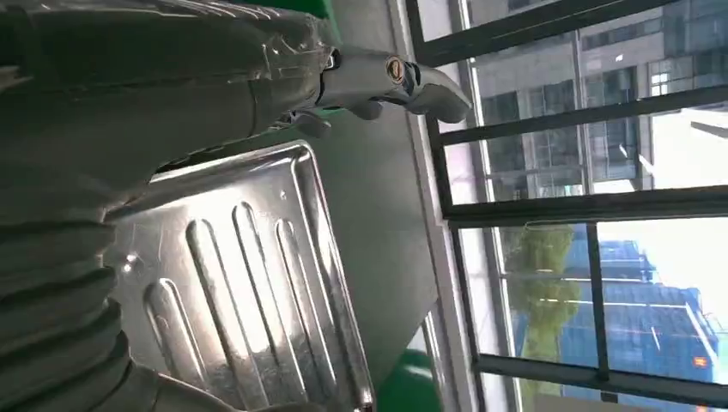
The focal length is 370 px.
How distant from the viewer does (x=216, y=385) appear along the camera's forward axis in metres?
0.267

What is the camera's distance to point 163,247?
242mm

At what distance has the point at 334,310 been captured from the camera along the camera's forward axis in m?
0.406

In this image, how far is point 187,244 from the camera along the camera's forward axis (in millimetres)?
257

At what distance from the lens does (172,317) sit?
242 millimetres

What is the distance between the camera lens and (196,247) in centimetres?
26.3

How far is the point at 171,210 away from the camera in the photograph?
9.75 inches

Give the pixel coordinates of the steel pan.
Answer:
[250, 284]

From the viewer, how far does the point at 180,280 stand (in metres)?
0.251
